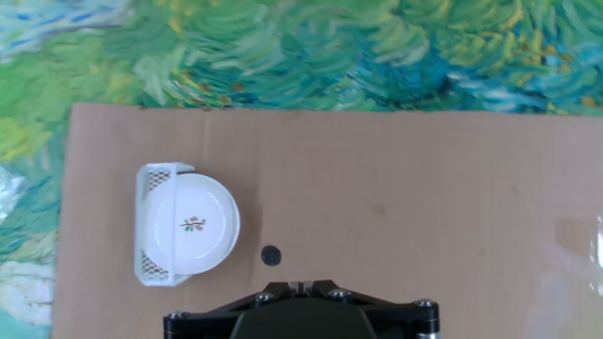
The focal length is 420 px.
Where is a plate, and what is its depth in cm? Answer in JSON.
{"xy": [203, 227], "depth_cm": 44.3}
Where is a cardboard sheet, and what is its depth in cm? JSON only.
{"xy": [434, 206], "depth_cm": 44.4}
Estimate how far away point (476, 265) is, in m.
0.436
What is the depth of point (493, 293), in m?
0.433
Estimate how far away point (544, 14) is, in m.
0.460
